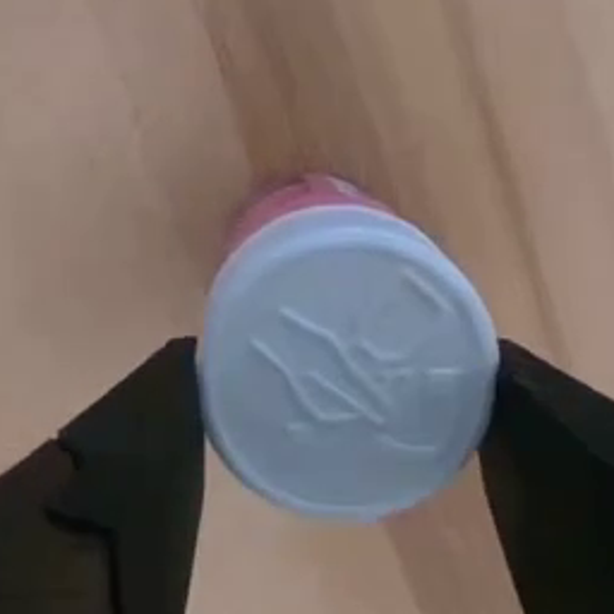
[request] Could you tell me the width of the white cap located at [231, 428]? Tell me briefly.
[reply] The real width of the white cap located at [231, 428] is roughly 3.8 cm.
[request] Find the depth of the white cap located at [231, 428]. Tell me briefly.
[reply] From the lens, the white cap located at [231, 428] is about 9.8 cm away.
